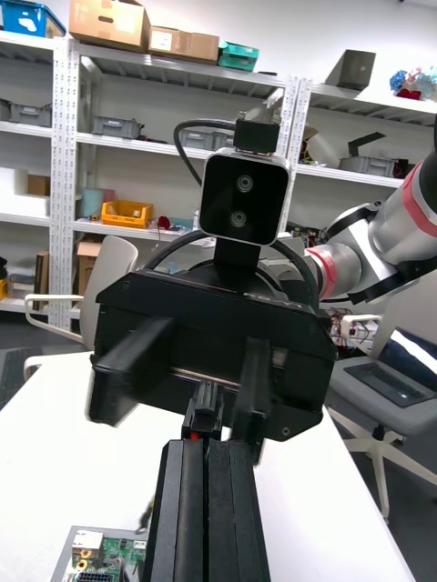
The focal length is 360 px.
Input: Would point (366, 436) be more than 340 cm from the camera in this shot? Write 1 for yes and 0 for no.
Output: 0
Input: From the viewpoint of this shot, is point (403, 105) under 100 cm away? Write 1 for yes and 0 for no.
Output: 0
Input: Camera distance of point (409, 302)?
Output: Its depth is about 157.2 cm.
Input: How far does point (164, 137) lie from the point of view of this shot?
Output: Its depth is about 266.8 cm.
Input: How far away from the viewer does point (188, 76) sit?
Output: About 233.5 cm from the camera.
